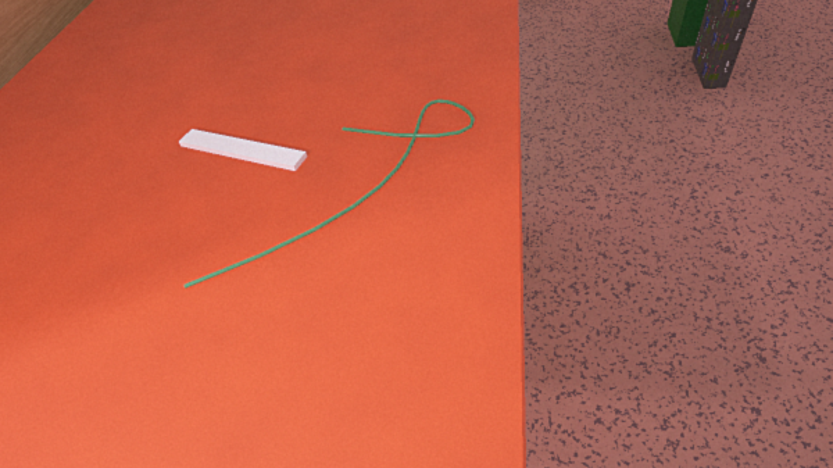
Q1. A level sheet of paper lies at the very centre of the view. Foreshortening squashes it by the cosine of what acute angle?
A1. about 43°

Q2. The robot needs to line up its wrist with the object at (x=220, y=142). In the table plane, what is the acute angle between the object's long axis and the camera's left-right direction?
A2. about 23°

